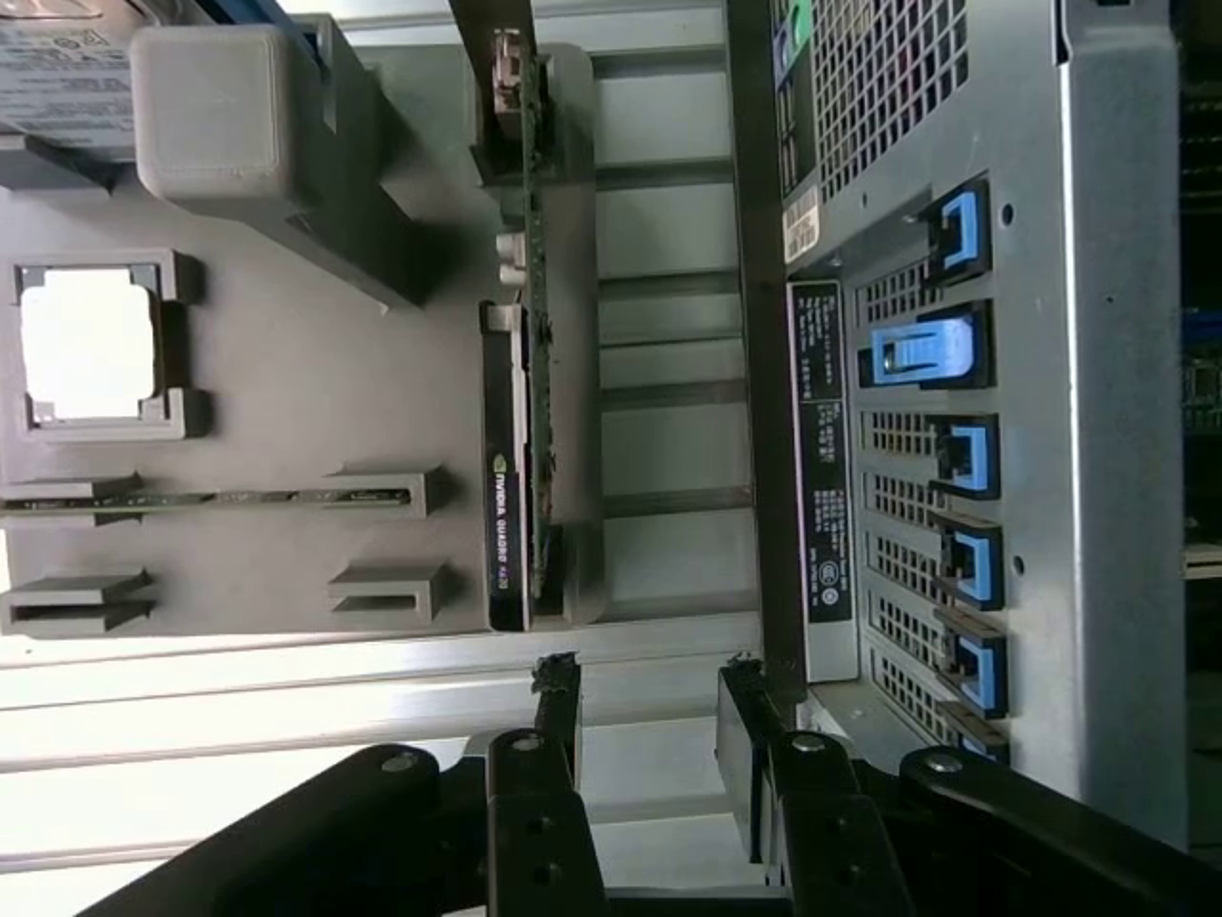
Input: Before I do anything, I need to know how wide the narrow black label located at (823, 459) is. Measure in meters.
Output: 0.016 m
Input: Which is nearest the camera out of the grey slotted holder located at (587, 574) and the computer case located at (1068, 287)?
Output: The computer case
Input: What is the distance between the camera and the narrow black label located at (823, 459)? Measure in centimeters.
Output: 26.4 cm
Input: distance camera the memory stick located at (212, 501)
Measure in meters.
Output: 0.261 m
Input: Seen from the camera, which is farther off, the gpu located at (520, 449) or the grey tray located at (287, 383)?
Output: The grey tray
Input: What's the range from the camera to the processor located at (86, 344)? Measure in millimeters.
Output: 257 mm
